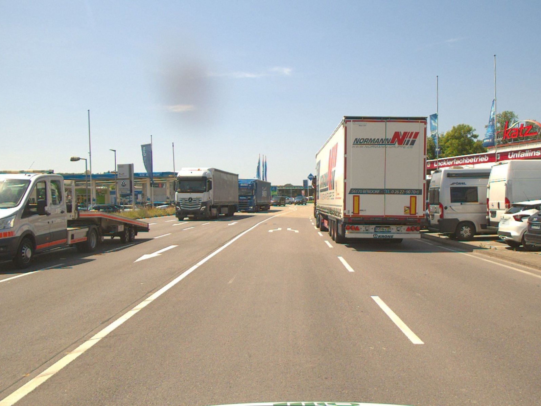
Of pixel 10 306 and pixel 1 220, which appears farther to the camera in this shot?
pixel 1 220

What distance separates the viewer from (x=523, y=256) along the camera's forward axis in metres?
13.3

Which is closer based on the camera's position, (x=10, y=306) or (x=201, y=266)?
(x=10, y=306)

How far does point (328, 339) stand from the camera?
6.16m

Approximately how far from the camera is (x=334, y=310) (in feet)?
25.3

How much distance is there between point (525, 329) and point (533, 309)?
4.30ft

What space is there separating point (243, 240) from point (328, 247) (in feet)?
12.7

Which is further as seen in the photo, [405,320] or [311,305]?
[311,305]

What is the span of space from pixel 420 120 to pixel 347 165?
2555 mm

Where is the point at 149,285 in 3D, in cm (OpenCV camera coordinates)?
(-215, 140, 979)

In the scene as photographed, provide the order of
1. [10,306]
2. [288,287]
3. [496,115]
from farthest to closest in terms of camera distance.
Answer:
1. [496,115]
2. [288,287]
3. [10,306]

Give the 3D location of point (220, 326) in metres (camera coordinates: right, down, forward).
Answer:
(-0.62, 1.46, 6.81)

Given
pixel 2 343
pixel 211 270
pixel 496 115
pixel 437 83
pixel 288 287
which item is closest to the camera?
pixel 2 343

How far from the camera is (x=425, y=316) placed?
7.31 m

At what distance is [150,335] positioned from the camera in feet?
20.6

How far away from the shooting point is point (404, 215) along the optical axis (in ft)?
53.3

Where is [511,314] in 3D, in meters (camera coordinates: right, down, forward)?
(3.27, 1.45, 7.34)

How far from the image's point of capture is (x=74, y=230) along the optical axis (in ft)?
50.7

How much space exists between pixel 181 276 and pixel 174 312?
341cm

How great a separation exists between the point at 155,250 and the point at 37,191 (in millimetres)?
4557

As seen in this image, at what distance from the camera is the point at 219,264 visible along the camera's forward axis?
13.0m

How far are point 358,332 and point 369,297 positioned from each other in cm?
244

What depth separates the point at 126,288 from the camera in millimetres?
9474
